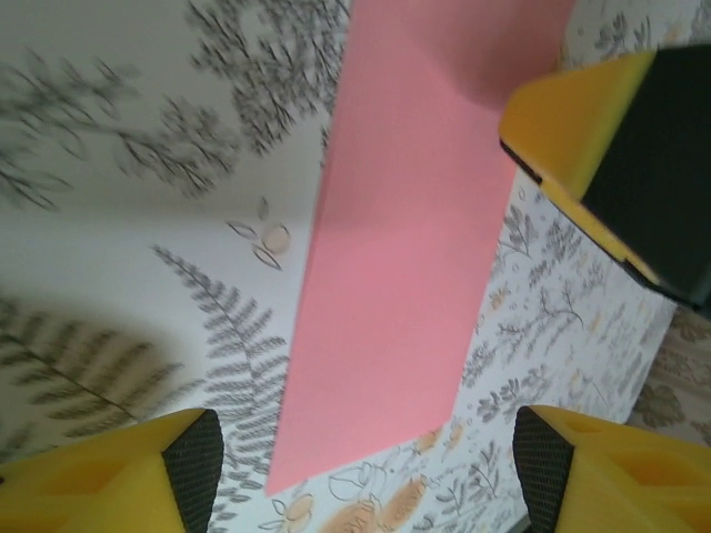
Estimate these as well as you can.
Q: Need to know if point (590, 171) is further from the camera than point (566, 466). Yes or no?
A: yes
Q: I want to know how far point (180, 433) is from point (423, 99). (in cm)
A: 10.4
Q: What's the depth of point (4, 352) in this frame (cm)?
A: 7.5
